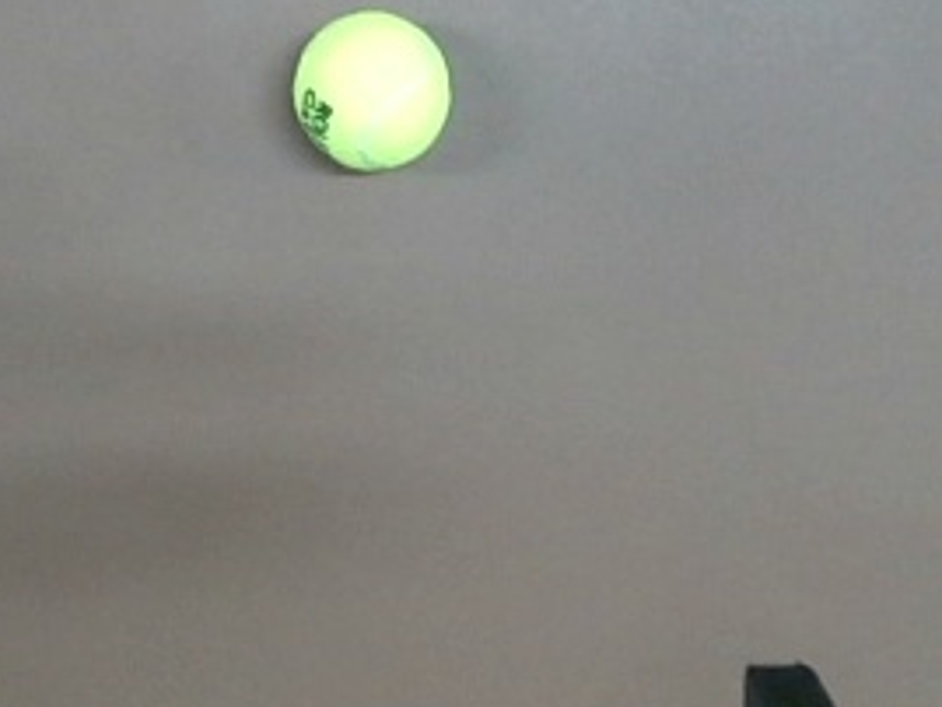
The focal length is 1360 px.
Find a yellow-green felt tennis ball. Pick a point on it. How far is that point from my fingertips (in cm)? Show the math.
Where the fingertips would meet: pixel (345, 695), depth ~ 16.4 cm
Yellow-green felt tennis ball: pixel (369, 75), depth ~ 56.0 cm
Ahead = object depth - fingertip depth = 56.0 - 16.4 = 39.6 cm
Right of the fingertips ~ -1.6 cm
Down from the fingertips ~ -11.2 cm
Straight-line distance = sqrt(ahead**2 + right**2 + down**2) = sqrt(39.6**2 + (-1.6)**2 + (-11.2)**2) = 41.2 cm
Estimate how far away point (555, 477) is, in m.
0.64
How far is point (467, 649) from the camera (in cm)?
64.3
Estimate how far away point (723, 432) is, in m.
0.64
